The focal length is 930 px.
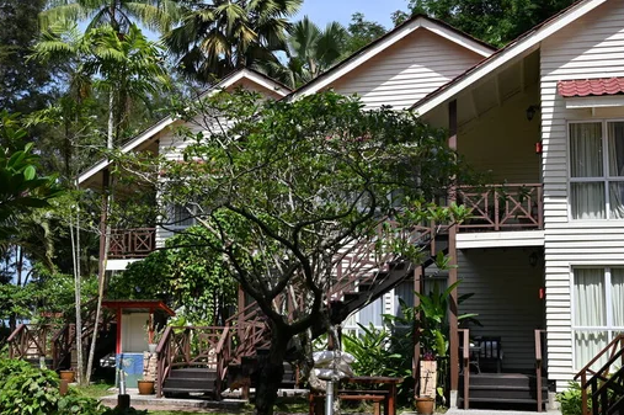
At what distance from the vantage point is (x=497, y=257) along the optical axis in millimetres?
22071

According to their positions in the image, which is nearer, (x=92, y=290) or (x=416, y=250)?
(x=416, y=250)

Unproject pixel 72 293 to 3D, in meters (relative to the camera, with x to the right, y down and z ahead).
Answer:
(-7.59, 2.72, 29.36)

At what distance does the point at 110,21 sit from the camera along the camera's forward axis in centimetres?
2852

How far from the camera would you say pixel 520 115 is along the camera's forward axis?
73.2 ft

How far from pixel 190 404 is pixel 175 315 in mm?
4768

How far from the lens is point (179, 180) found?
1314 cm

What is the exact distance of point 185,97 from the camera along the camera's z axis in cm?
1291

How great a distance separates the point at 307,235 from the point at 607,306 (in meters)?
7.52

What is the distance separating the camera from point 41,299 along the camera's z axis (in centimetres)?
3194

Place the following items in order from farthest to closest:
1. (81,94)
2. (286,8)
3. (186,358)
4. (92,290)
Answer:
1. (286,8)
2. (92,290)
3. (81,94)
4. (186,358)

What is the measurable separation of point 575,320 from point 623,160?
10.7 ft

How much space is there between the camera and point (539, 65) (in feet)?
63.6

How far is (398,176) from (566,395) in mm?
8655

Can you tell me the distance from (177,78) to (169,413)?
26379mm

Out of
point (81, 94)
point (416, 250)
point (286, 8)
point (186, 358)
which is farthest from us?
point (286, 8)

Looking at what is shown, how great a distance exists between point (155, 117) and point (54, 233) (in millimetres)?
6188

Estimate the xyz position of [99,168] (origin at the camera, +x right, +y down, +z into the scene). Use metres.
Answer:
(-5.48, -1.01, 23.87)

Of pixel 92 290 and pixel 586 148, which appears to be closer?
pixel 586 148

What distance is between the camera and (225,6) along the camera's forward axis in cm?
3288

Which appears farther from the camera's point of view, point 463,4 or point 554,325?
point 463,4

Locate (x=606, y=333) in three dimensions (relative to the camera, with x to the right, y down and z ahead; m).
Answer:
(5.62, 2.40, 17.97)

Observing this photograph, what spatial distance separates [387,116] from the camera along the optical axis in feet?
34.4
